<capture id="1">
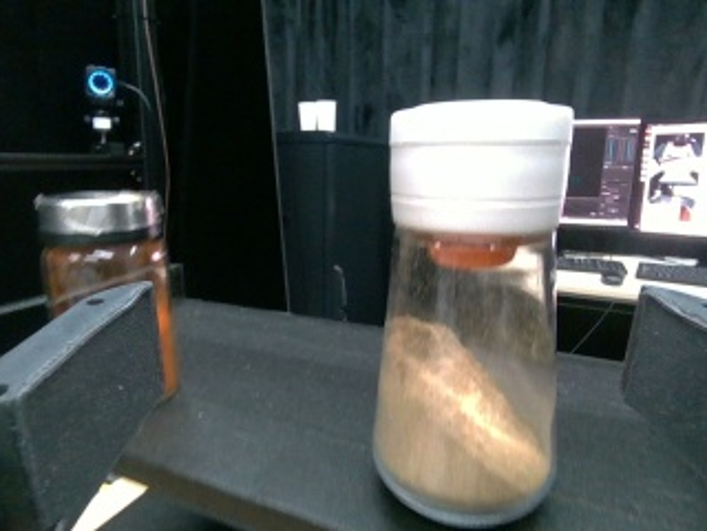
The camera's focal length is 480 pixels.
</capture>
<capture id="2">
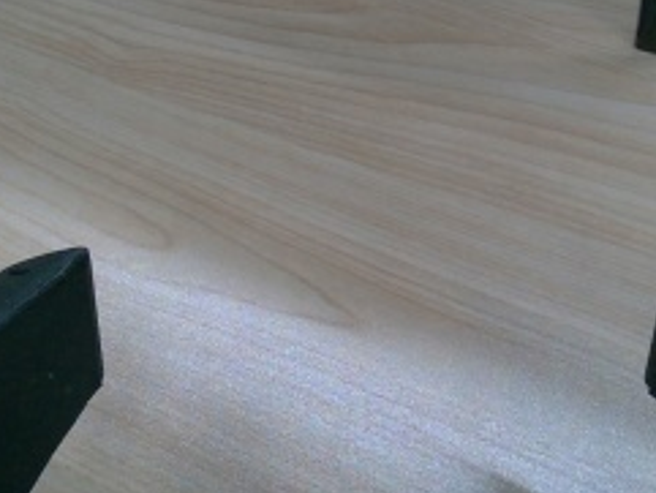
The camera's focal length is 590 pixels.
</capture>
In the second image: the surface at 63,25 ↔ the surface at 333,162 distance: 150 millimeters
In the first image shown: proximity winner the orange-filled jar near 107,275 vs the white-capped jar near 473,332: the white-capped jar
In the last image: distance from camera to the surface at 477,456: 153 millimeters
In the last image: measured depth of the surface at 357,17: 287 millimeters
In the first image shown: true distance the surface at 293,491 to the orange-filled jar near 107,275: 128 millimeters
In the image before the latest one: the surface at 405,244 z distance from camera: 157 millimeters
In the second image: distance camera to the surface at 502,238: 202 millimeters
